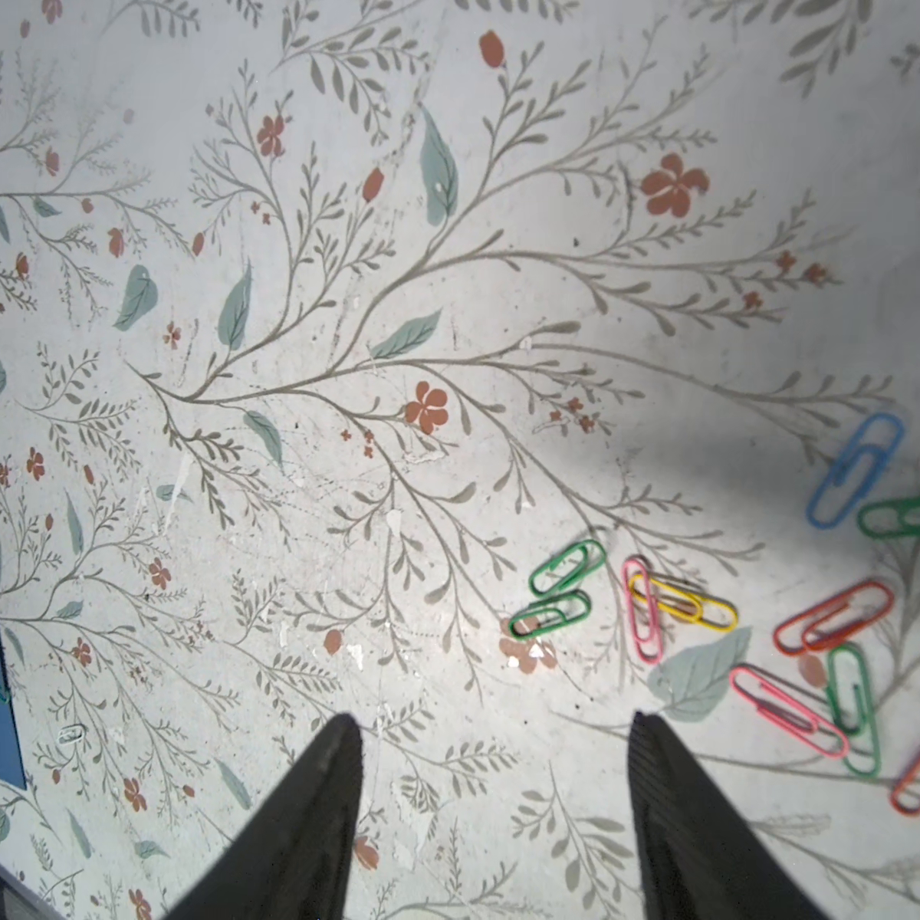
Q1. If the green paperclip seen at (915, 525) drifted to the left in the image and the green clip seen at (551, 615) didn't move, would the two get closer horizontally?
A1. Yes

Q2. An arrow in the image starts at the green paperclip and ends at the green clip. Ignoring vertical movement, which way does it point, right or left?
A2. Left

